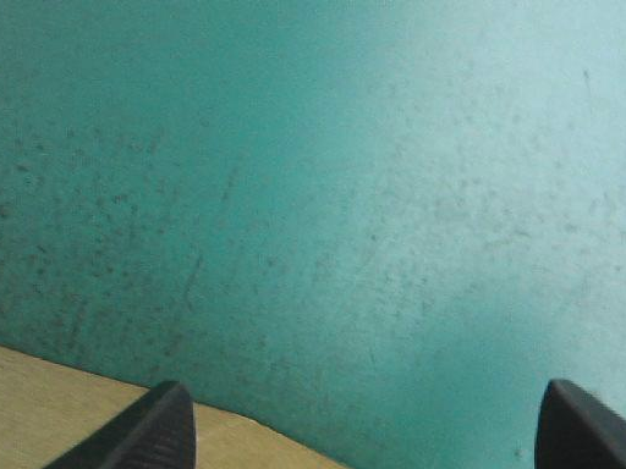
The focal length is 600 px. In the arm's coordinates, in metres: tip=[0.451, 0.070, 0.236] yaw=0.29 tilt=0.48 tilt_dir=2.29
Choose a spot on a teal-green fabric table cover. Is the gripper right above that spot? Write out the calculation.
Teal-green fabric table cover: at (393, 183)
Spot straight below the gripper: (428, 362)
Gap right in the image ≈ -0.017 m
Gap up in the image ≈ 0.082 m
Image right, in the arm's axes = (cos(yaw), sin(yaw)) = (cos(0.29), sin(0.29)) = (0.958, 0.286)
Image up, in the arm's axes = (-sin(yaw), cos(yaw)) = (-0.286, 0.958)
Move = gap right × image right + gap up × image up = -0.017 × (0.958, 0.286) + 0.082 × (-0.286, 0.958) = (-0.040, 0.074) m
Goal = tip + move = (0.451, 0.070) + (-0.040, 0.074) = (0.411, 0.144) m
Length of the move = √((-0.040)² + 0.074²) = 0.084 m
Lined up (within 0.02 m)? 0.084 ≥ 0.02, so no
